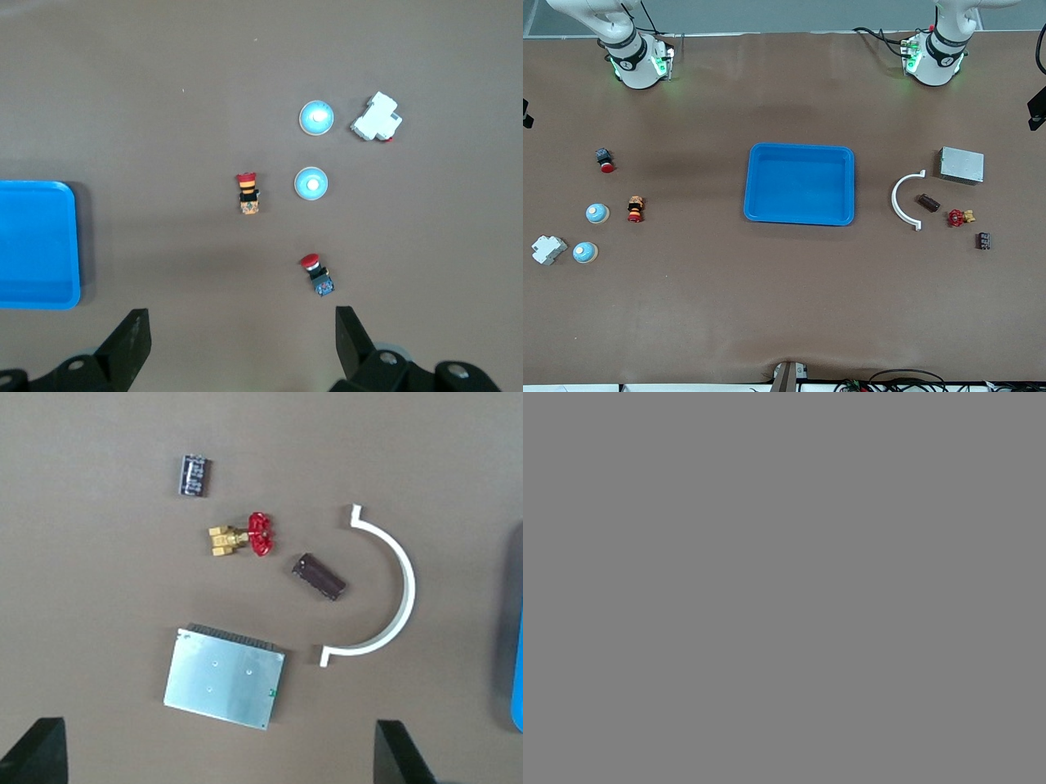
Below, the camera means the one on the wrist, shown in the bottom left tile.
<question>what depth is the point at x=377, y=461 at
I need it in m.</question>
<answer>0.613 m</answer>
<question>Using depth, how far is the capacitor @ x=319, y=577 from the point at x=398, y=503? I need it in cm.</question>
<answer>12.9 cm</answer>
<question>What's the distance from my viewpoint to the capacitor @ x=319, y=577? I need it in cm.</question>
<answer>62.1 cm</answer>
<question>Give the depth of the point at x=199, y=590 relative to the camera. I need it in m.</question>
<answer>0.655 m</answer>
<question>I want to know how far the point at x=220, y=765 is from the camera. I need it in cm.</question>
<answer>69.3 cm</answer>
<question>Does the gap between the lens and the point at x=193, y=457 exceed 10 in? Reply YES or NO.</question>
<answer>YES</answer>
